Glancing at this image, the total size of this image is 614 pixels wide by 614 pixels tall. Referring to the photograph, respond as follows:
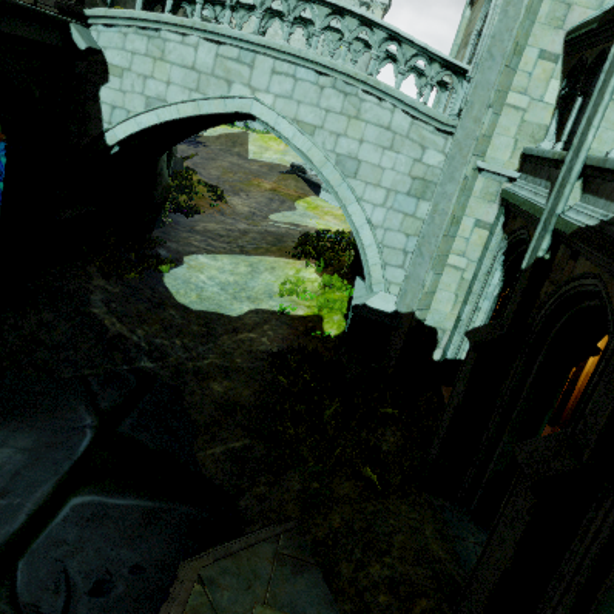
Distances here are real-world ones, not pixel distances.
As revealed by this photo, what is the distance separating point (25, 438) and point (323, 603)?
208 inches

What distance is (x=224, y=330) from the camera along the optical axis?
12989 mm

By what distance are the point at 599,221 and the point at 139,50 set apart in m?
9.96

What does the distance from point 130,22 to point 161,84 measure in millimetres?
1409

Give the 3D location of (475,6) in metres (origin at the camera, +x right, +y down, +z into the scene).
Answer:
(5.31, -9.46, 14.30)

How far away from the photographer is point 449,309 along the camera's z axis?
1151 centimetres

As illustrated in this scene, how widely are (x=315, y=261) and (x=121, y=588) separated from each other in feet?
39.3

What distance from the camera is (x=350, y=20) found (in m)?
10.0

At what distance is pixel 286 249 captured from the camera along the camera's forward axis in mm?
18998

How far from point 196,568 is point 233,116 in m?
8.75

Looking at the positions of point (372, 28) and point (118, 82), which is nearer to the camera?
point (372, 28)

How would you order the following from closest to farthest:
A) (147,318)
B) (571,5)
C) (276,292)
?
1. (571,5)
2. (147,318)
3. (276,292)

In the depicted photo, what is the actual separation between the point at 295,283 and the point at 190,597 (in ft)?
33.0

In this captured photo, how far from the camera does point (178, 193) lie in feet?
75.7

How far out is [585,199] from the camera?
6.90 metres

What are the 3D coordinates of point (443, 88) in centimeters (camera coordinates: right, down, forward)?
(380, -611, 1296)

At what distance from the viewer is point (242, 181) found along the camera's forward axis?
31.0 metres

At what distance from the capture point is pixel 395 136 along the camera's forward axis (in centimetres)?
1054

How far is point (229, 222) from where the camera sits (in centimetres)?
2206

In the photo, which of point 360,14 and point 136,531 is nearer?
point 136,531

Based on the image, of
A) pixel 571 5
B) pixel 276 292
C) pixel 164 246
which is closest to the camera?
pixel 571 5

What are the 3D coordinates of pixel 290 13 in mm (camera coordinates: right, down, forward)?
(-350, -6431, 10099)

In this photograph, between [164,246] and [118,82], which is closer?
[118,82]
